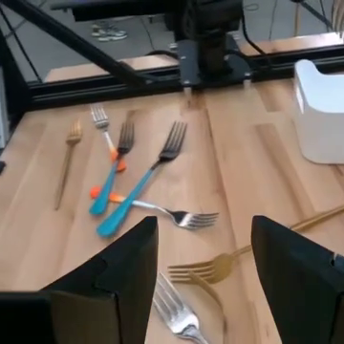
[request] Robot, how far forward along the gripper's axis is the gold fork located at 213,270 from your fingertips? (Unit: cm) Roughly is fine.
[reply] 15 cm
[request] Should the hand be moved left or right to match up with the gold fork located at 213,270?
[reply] Right
